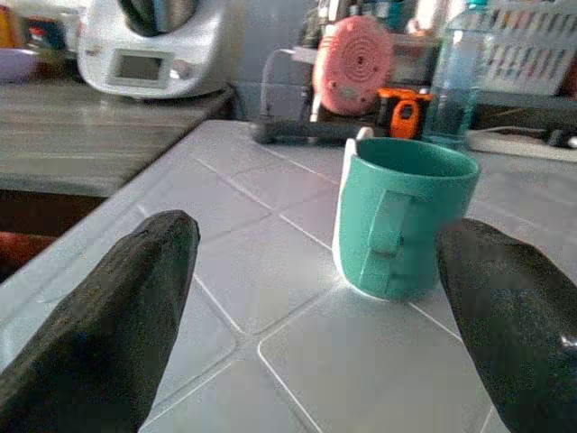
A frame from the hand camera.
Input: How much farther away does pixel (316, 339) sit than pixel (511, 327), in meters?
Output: 0.140 meters.
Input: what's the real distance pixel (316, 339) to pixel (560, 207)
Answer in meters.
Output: 0.364 meters.
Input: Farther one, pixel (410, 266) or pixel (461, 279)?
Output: Pixel (410, 266).
